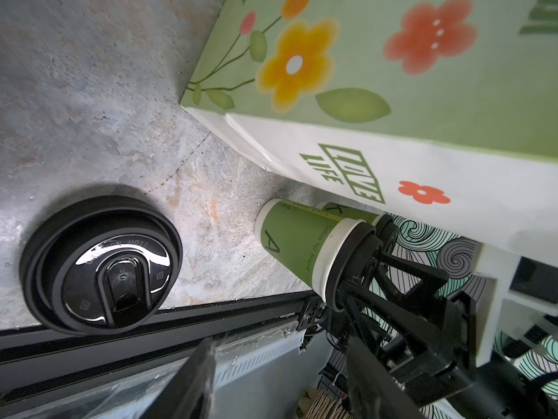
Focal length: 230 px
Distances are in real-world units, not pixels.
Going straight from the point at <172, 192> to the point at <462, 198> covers 7.5 in.
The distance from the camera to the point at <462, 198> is 4.2 in.
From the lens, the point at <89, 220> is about 5.6 in away.
